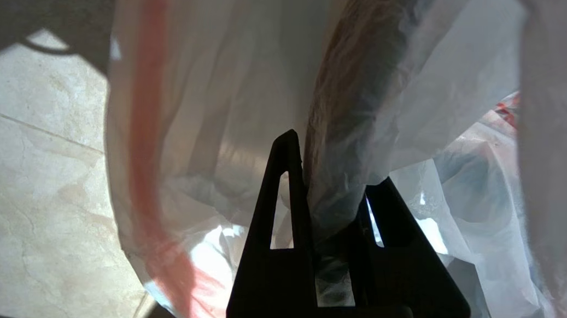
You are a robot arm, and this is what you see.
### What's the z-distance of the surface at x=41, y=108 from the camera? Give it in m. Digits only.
0.346

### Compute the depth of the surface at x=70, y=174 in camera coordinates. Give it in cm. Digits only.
37.9

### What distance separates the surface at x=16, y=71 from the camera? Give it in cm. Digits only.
32.8

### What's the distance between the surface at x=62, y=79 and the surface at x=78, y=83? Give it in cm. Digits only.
1.5

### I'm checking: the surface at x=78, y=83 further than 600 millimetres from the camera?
nope

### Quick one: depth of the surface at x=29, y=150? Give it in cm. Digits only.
36.3

